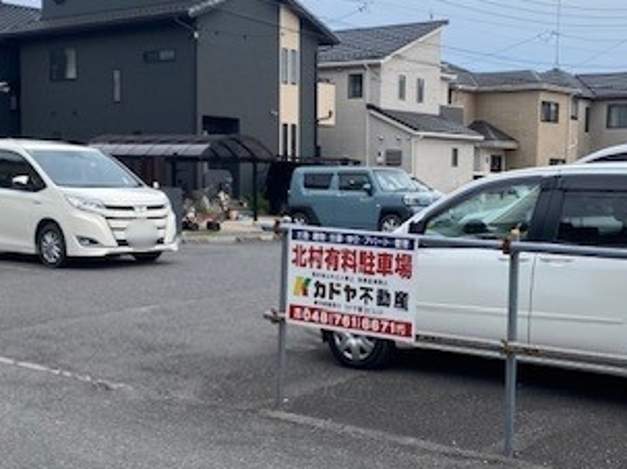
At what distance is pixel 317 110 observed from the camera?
40988mm

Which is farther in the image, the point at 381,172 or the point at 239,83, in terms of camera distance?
the point at 239,83

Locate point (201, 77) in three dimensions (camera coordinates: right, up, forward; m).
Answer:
(-3.60, 5.11, 34.97)

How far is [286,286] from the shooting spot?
7302 millimetres

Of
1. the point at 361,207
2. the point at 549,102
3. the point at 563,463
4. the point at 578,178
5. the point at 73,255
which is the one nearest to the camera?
the point at 563,463

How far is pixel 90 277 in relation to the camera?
48.2ft

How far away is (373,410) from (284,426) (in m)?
0.66

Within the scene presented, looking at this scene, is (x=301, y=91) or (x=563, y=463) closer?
(x=563, y=463)

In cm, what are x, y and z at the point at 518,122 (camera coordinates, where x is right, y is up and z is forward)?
(963, 526, 4857)

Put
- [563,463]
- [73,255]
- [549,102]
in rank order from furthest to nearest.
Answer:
1. [549,102]
2. [73,255]
3. [563,463]

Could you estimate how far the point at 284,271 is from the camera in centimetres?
725

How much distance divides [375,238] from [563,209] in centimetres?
145

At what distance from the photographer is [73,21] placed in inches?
1539

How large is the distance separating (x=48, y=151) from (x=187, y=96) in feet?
61.7

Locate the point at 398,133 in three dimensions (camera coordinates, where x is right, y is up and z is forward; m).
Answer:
(3.31, 3.92, 40.48)

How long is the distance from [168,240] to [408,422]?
34.1ft

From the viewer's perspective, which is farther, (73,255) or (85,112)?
(85,112)

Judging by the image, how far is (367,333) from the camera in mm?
6903

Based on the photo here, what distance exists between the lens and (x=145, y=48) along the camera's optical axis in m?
36.6

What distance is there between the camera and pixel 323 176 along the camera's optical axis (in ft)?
80.6

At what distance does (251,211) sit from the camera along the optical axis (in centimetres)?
3066

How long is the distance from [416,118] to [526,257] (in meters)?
34.8

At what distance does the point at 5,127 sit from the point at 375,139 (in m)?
14.2
